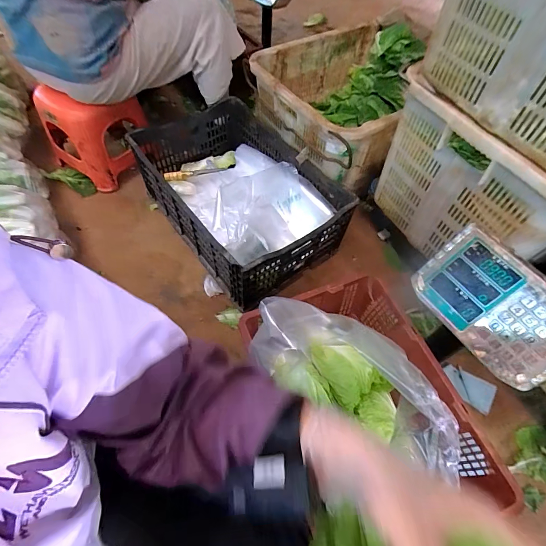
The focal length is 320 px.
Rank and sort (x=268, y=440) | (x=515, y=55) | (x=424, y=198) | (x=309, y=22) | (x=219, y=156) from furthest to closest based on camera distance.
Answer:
(x=309, y=22) > (x=219, y=156) > (x=424, y=198) > (x=515, y=55) > (x=268, y=440)

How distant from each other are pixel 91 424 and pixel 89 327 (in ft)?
0.239

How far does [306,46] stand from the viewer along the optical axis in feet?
3.481

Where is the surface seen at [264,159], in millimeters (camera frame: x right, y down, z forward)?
(-28, -384, 1078)

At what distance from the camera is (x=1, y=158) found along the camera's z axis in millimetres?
890

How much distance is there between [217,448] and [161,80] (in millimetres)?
1106

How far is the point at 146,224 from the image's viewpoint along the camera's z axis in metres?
1.056

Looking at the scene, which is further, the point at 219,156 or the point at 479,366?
the point at 219,156

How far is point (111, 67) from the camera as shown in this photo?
85.6 cm

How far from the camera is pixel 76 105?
38.17 inches

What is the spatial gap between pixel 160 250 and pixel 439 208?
79.8cm

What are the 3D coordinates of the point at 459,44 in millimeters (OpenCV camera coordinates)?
(323, -396, 551)

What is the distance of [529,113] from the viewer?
1.623 feet

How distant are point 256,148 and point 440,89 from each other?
618 mm

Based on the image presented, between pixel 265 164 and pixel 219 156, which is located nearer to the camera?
pixel 265 164

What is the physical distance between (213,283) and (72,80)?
0.685 meters

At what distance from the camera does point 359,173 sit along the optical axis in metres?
0.998

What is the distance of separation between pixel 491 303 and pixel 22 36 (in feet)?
4.010

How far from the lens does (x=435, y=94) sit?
0.623 m

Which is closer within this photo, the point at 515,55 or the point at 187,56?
the point at 515,55

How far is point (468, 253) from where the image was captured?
1.794 feet

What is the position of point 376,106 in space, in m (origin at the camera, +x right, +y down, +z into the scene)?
(0.347, -0.561, 1.069)

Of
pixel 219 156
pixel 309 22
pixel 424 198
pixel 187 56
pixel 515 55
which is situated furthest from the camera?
pixel 309 22
